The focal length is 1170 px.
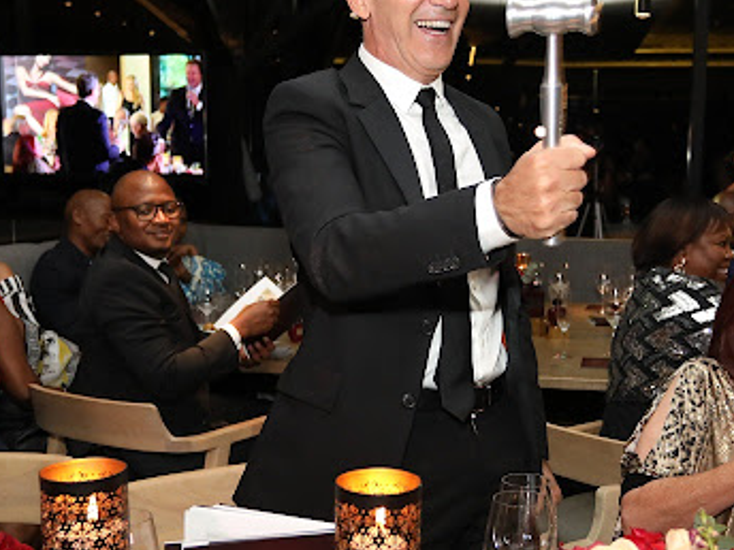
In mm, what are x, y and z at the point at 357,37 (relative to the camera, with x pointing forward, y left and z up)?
(8871, 68, 1793)

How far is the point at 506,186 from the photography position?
1.48 metres

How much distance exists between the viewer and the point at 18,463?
2.42 meters

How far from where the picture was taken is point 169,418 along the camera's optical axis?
3841 millimetres

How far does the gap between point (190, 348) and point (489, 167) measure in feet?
6.17

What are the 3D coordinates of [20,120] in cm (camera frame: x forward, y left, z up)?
(908, 265, 118)

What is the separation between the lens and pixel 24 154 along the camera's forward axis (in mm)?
9058

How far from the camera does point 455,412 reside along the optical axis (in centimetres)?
193

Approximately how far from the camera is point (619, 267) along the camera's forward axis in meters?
6.10

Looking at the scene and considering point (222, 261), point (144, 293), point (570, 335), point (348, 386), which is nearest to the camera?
point (348, 386)

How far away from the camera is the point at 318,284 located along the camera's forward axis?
172 centimetres

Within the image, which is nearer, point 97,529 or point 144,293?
point 97,529

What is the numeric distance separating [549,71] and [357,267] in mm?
444

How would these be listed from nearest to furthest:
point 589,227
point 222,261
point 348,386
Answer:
1. point 348,386
2. point 222,261
3. point 589,227

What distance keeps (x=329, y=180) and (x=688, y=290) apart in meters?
1.95

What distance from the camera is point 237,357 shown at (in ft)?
12.5

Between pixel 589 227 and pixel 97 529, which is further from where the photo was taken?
pixel 589 227

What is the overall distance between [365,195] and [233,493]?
26.0 inches

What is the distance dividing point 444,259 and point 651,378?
6.60ft

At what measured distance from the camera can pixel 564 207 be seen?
4.67ft

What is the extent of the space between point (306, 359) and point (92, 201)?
3.24 m

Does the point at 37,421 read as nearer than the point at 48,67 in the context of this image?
Yes

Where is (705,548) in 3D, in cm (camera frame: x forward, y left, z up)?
(123, -36, -30)
